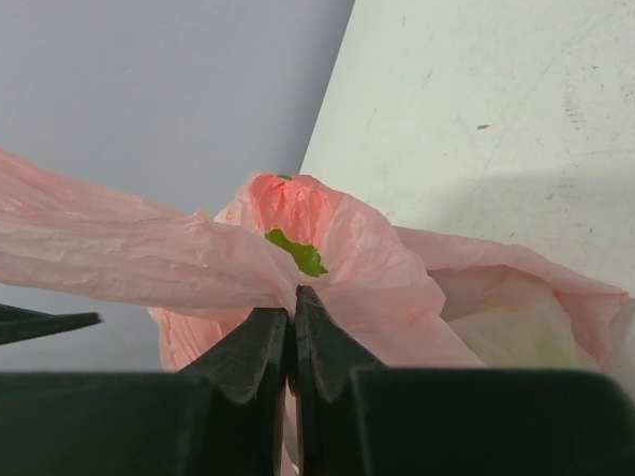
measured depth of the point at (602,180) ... 10.4 in
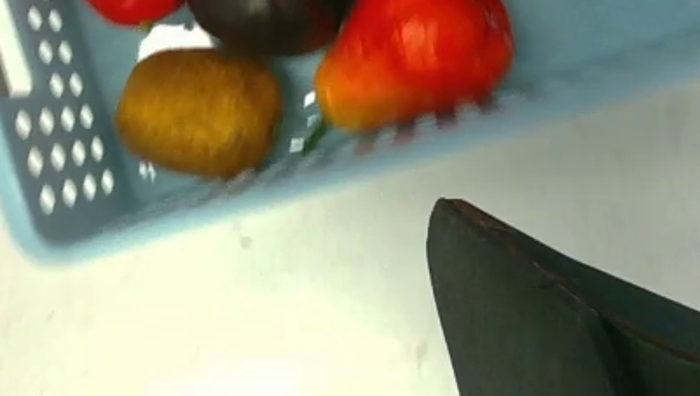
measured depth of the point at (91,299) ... 13.7 in
